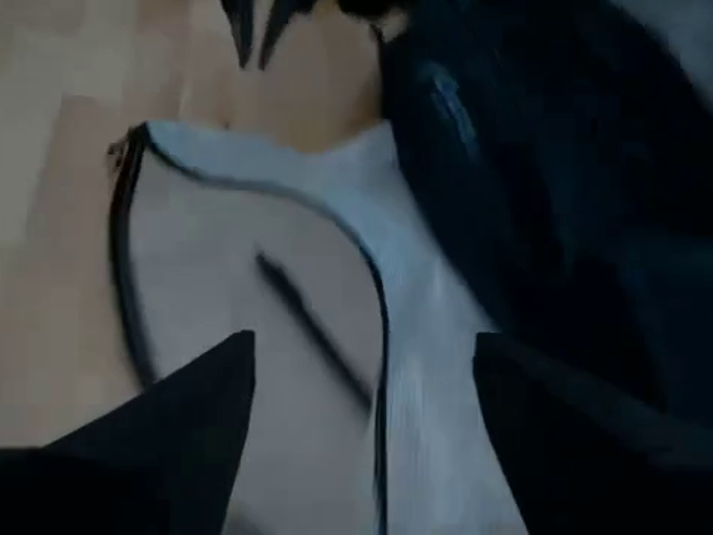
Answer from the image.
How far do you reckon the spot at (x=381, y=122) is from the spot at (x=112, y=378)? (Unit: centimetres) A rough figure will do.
Around 32 cm
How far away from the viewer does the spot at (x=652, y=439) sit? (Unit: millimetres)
Around 63 mm
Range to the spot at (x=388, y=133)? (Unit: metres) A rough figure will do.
Around 0.44 m
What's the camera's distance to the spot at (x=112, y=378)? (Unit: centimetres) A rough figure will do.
Around 26 cm
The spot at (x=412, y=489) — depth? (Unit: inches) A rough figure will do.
Around 12 in
